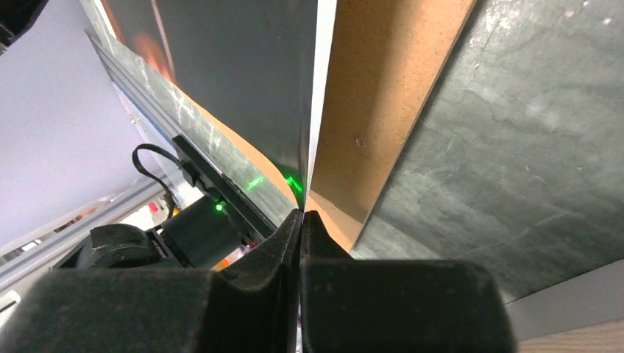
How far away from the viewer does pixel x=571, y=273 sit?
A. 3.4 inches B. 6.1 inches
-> A. 3.4 inches
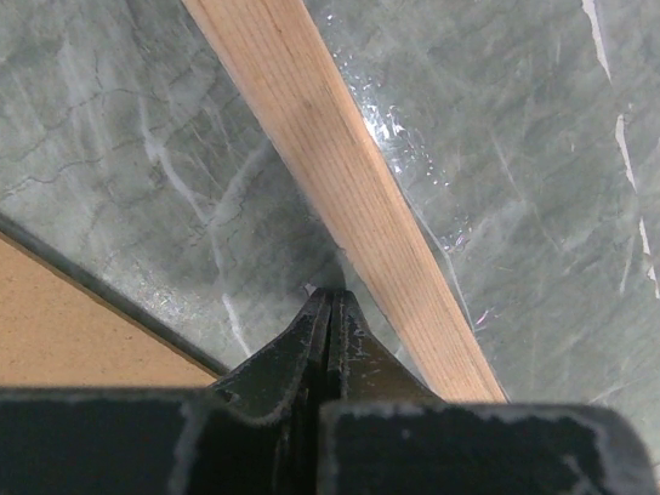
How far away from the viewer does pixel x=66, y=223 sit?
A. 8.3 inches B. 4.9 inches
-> B. 4.9 inches
